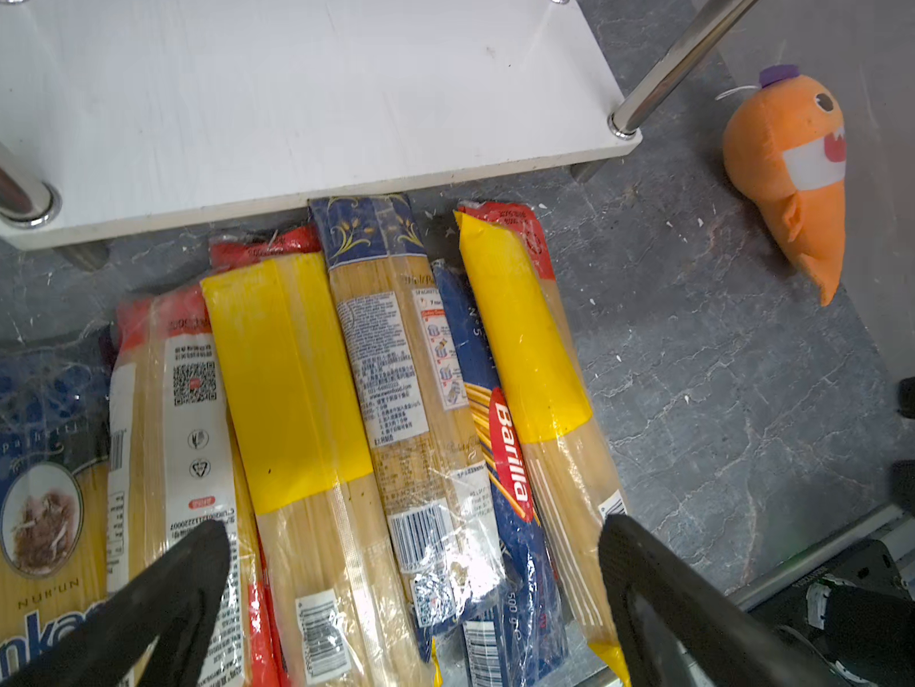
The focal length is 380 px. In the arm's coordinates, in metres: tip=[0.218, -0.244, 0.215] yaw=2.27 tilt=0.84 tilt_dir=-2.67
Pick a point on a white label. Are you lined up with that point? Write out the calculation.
White label: at (392, 409)
Going straight down, the gripper lands at: (354, 509)
Gap right in the picture ≈ 0.020 m
Gap up in the picture ≈ 0.051 m
Picture right, in the arm's axes = (cos(yaw), sin(yaw)) = (cos(2.27), sin(2.27)) = (-0.644, 0.765)
Picture up, in the arm's axes = (-sin(yaw), cos(yaw)) = (-0.765, -0.644)
Move = gap right × picture right + gap up × picture up = 0.020 × (-0.644, 0.765) + 0.051 × (-0.765, -0.644) = (-0.052, -0.018) m
New position = tip + move = (0.218, -0.244) + (-0.052, -0.018) = (0.166, -0.262) m
Distance to move = √((-0.052)² + (-0.018)²) = 0.055 m
Lined up (within 0.02 m)? 0.055 ≥ 0.02, so no
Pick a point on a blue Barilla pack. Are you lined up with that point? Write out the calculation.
Blue Barilla pack: at (514, 638)
Going straight down, the gripper lands at: (354, 509)
Gap right in the picture ≈ 0.102 m
Gap up in the picture ≈ -0.071 m
Picture right, in the arm's axes = (cos(yaw), sin(yaw)) = (cos(2.27), sin(2.27)) = (-0.644, 0.765)
Picture up, in the arm's axes = (-sin(yaw), cos(yaw)) = (-0.765, -0.644)
Move = gap right × picture right + gap up × picture up = 0.102 × (-0.644, 0.765) + (-0.071) × (-0.765, -0.644) = (-0.011, 0.124) m
New position = tip + move = (0.218, -0.244) + (-0.011, 0.124) = (0.207, -0.120) m
Distance to move = √((-0.011)² + 0.124²) = 0.124 m
Lined up (within 0.02 m)? 0.124 ≥ 0.02, so no
